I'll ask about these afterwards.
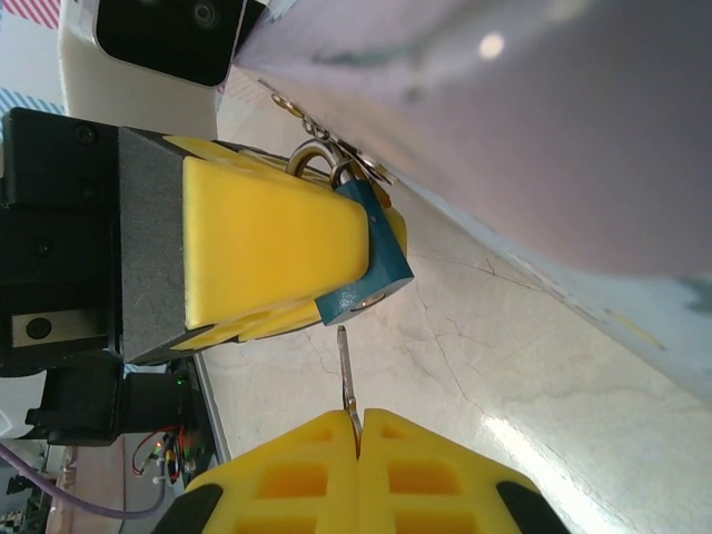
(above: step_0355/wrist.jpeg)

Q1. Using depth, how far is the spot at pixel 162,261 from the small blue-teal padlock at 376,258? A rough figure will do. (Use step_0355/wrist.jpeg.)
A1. roughly 0.05 meters

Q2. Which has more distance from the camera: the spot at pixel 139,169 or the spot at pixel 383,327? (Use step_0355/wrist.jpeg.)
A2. the spot at pixel 383,327

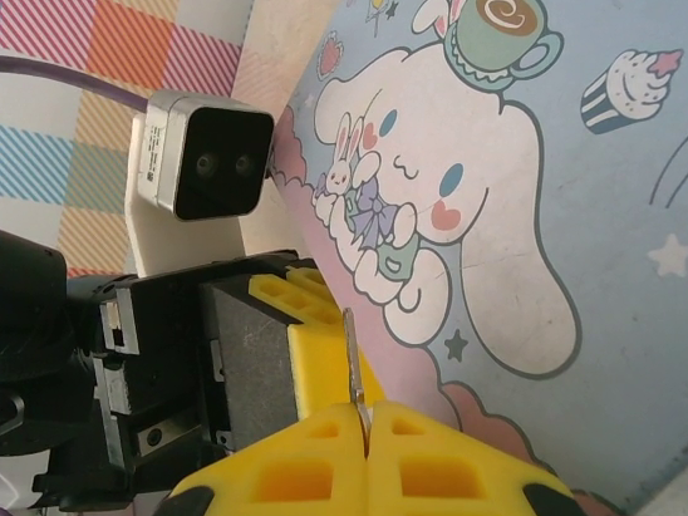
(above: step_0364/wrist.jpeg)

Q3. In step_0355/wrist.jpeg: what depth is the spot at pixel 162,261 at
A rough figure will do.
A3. roughly 0.09 meters

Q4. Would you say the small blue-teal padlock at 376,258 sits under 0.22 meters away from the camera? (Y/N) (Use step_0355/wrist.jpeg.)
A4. Y

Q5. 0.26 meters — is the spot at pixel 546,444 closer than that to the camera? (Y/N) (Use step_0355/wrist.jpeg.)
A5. Y

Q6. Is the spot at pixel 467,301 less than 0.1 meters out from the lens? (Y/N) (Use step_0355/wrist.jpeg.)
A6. N

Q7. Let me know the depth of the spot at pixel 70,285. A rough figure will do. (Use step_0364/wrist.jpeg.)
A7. roughly 0.24 meters

